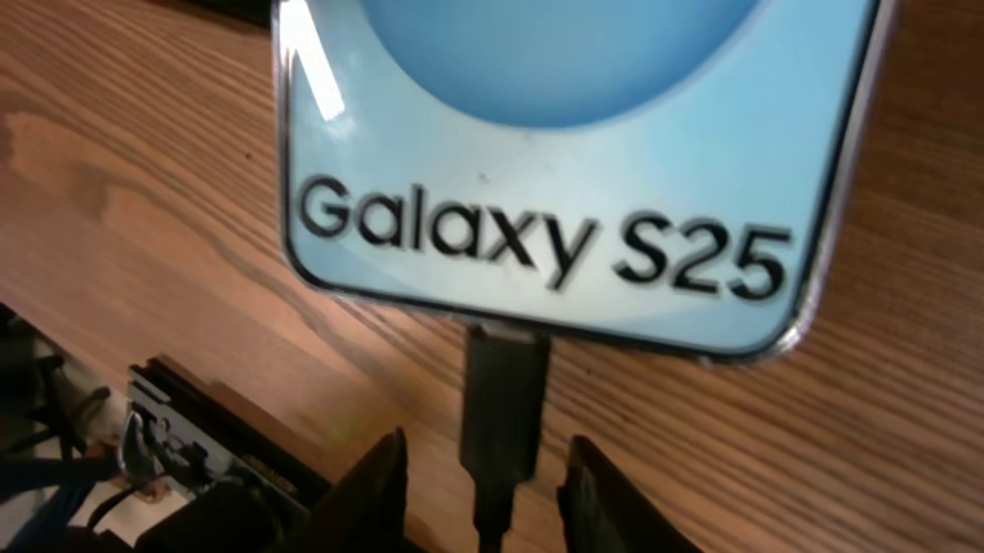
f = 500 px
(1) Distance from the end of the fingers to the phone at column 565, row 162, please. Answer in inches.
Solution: Approximately 2.4 in.
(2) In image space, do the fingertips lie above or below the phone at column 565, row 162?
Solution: Below.
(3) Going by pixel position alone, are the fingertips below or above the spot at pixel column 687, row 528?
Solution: Above.
